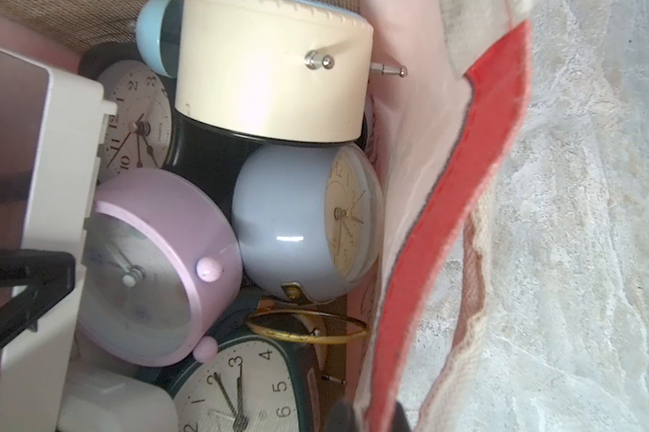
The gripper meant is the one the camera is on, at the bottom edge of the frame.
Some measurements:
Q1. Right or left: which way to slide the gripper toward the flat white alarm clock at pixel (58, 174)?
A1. left

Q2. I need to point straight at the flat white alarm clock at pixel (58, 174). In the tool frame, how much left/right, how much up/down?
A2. 11.8 cm to the left, then 2.4 cm up

